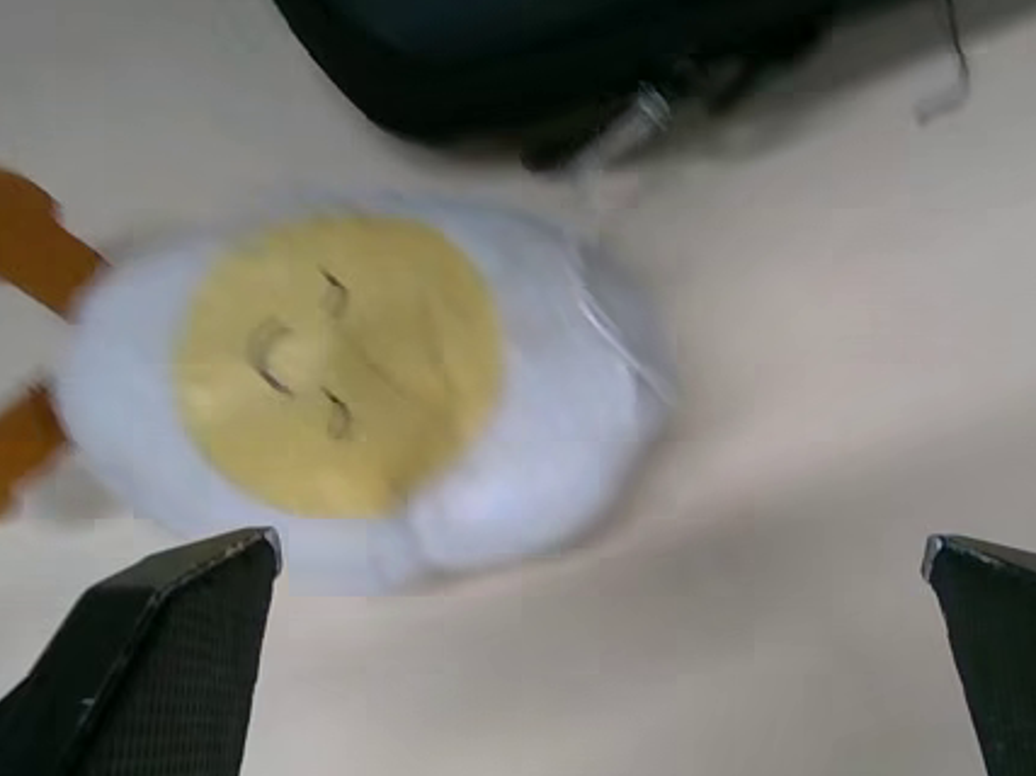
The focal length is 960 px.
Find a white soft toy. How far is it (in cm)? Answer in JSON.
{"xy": [416, 384], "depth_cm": 14.7}
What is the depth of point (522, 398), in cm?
15.1
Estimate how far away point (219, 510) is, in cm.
15.2
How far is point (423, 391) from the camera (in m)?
0.147
